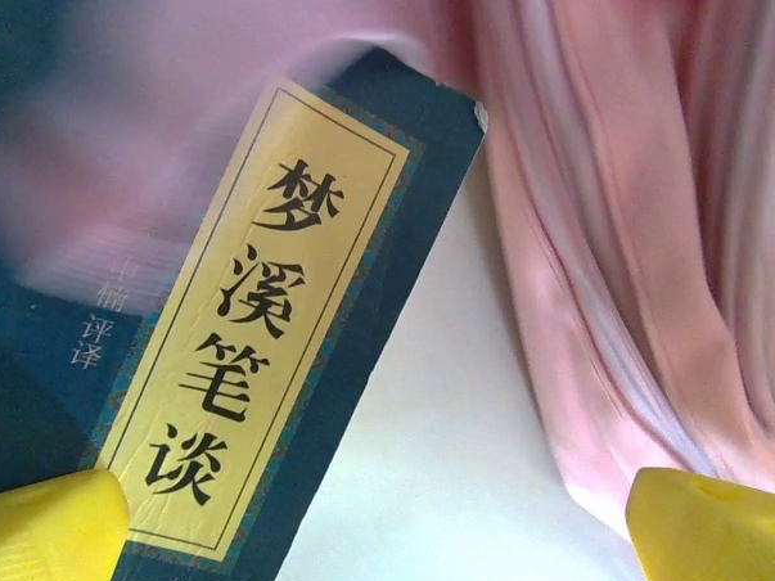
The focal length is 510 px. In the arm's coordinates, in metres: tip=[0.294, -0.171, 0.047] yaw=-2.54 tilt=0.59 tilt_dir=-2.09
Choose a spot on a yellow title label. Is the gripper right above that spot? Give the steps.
Yellow title label: at (261, 321)
Where the gripper would land: (331, 457)
Gap right in the picture ≈ -0.013 m
Gap up in the picture ≈ 0.031 m
Picture right, in the arm's axes = (cos(yaw), sin(yaw)) = (cos(-2.54), sin(-2.54)) = (-0.824, -0.566)
Picture up, in the arm's axes = (-sin(yaw), cos(yaw)) = (0.566, -0.824)
Move = gap right · picture right + gap up · picture up = -0.013 · (-0.824, -0.566) + 0.031 · (0.566, -0.824) = (0.028, -0.018) m
Target = tip + move = (0.294, -0.171) + (0.028, -0.018) = (0.322, -0.189) m
Distance to move = √(0.028² + (-0.018)²) = 0.033 m
Lined up (within 0.02 m)? 0.033 ≥ 0.02, so no
